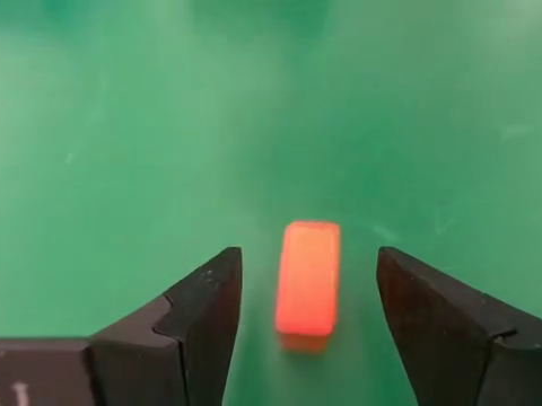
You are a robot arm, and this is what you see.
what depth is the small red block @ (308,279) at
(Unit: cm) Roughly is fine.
10 centimetres
